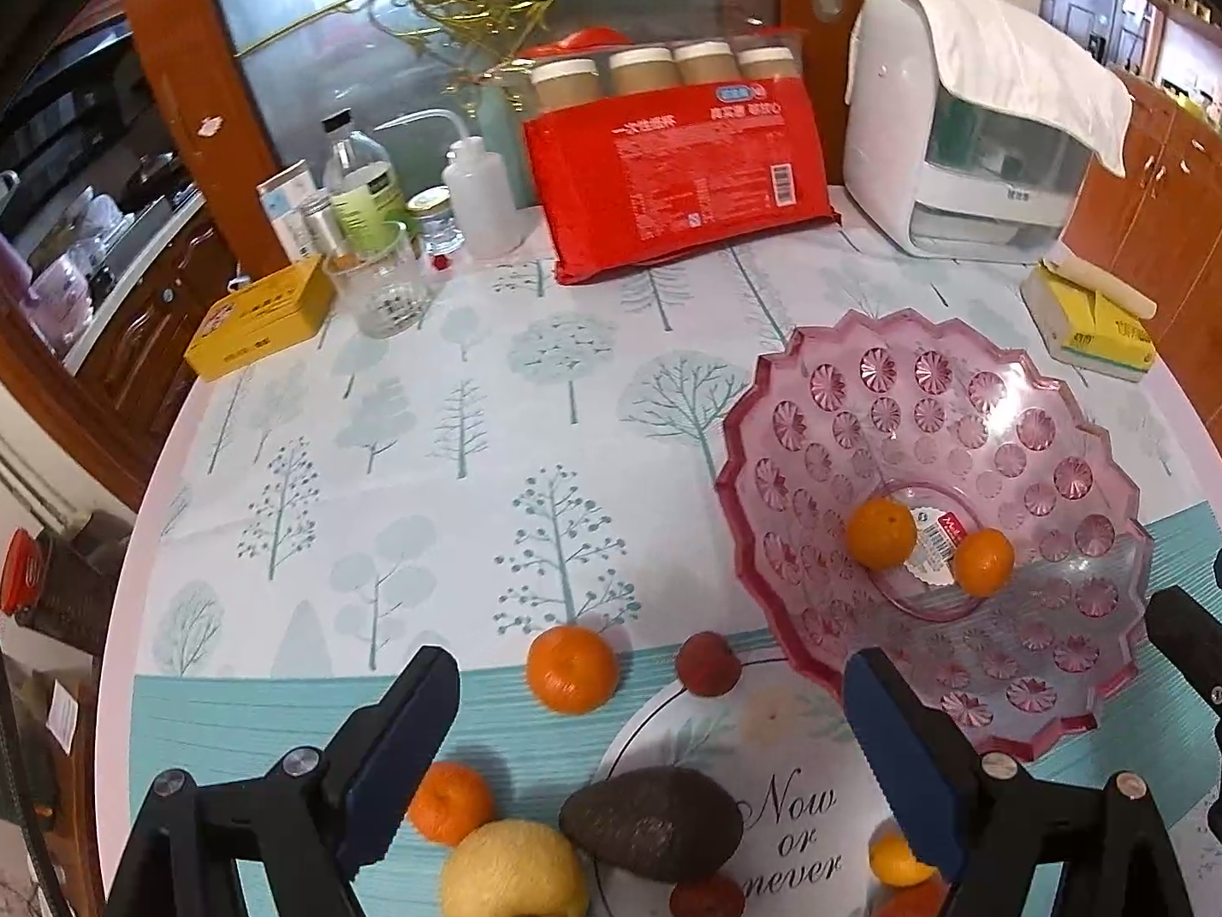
Q: Looking at this photo's reflection in a mirror, which side of the picture is the yellow box at (258, 322) on, right or left?
A: right
Q: To group a napkin with the yellow box at (258, 322), which side of the photo, left or right, should it be placed on?
A: left
